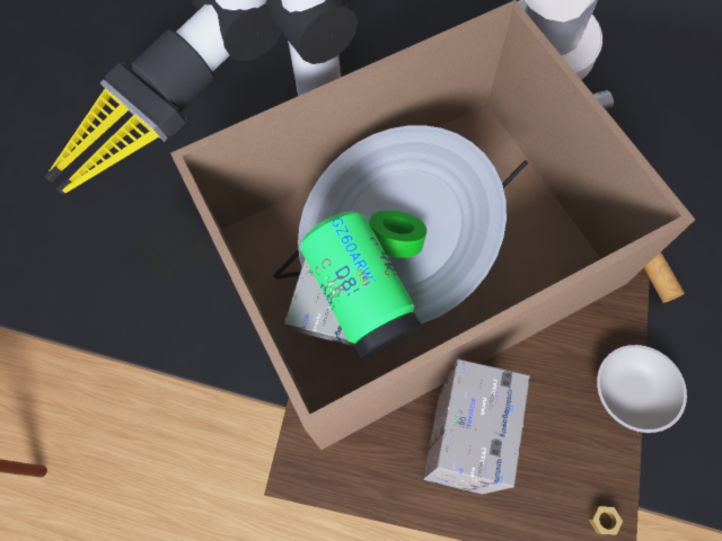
[request] Let me know the depth of the spot at pixel 300,434. (in inches) A rough figure will do. Answer in a sentence.
[reply] From the viewpoint of this photo, the spot at pixel 300,434 is 27 inches away.
[request] farther from camera: the bowl at 641,389 or the box at 477,428? Answer in a sentence.
[reply] Comparing the bowl at 641,389 with the box at 477,428, the object at greater depth is the bowl.
[request] depth of the jar at 360,283
(in inches) A rough figure will do. Answer in a sentence.
[reply] Along the camera's viewing axis, the jar at 360,283 is 22 inches out.
[request] Report the depth value at the plate at 429,193. (in inches) A rough figure will do. Answer in a sentence.
[reply] The distance between the lens and the plate at 429,193 is 26 inches.
[request] Kindly provide the distance between the box at 477,428 and the jar at 360,283. (in inches) A rough figure will do. Answer in a sentence.
[reply] The vector from the box at 477,428 to the jar at 360,283 has a length of 6 inches.
[request] Distance from camera to the spot at pixel 581,352: does it exceed 20 inches?
[reply] yep
